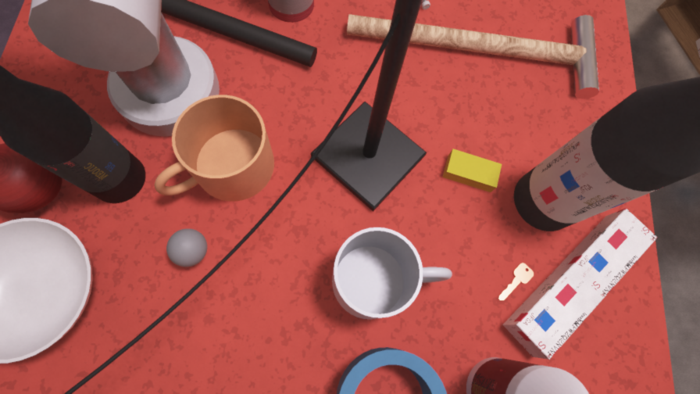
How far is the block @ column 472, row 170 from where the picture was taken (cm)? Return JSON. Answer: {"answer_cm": 48.0}
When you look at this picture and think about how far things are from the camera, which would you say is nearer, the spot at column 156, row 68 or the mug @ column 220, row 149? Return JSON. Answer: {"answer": "spot at column 156, row 68"}
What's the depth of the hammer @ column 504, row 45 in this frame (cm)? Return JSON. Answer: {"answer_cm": 52.9}
